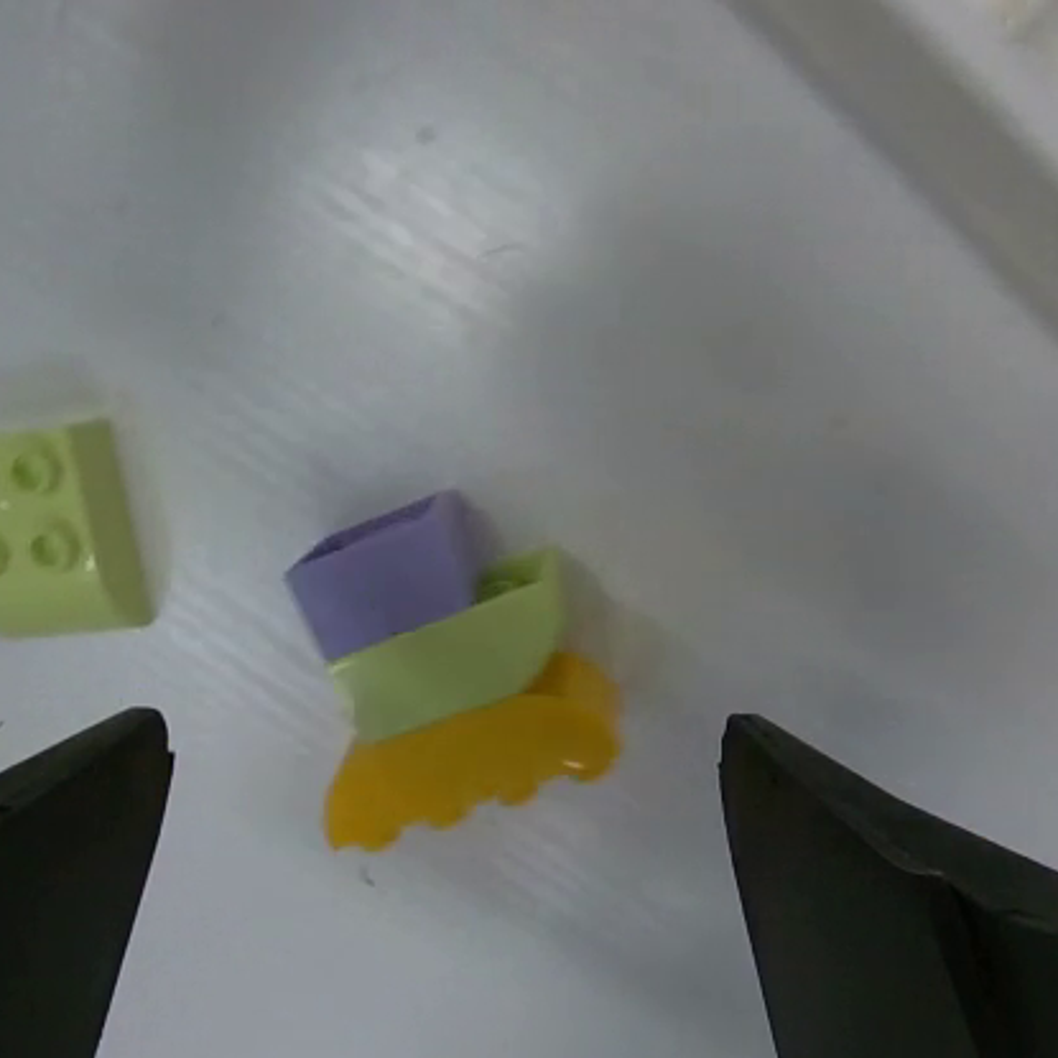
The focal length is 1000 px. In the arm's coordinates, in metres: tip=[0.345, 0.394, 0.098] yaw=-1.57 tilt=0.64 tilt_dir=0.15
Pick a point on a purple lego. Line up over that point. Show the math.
Purple lego: pixel (391, 574)
Spot straight below the gripper: (474, 650)
Offset right in the image ≈ -0.015 m
Offset up in the image ≈ 0.015 m
Image right, in the arm's axes = (cos(yaw), sin(yaw)) = (cos(-1.57), sin(-1.57)) = (0.001, -1.000)
Image up, in the arm's axes = (-sin(yaw), cos(yaw)) = (1.000, 0.001)
Move = offset right · image right + offset up · image up = -0.015 · (0.001, -1.000) + 0.015 · (1.000, 0.001) = (0.015, 0.015) m
Goal = tip + move = (0.345, 0.394) + (0.015, 0.015) = (0.360, 0.409) m
Length of the move = √(0.015² + 0.015²) = 0.021 m
Lined up already (within 0.02 m)? 0.021 ≥ 0.02, so no
